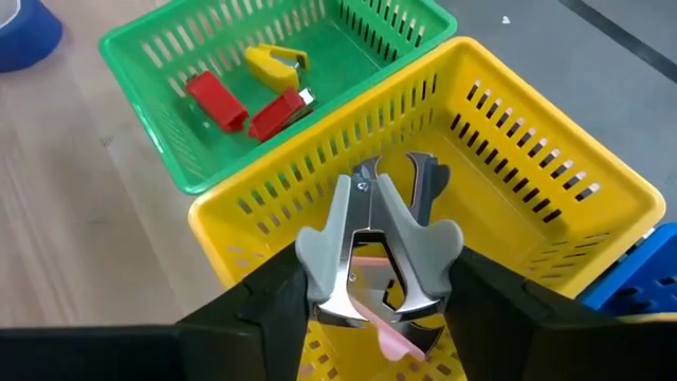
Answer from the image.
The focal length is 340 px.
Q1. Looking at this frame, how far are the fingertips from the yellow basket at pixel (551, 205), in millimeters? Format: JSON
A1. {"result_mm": 107}

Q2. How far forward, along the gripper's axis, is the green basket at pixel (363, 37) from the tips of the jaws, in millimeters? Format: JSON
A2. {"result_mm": 154}

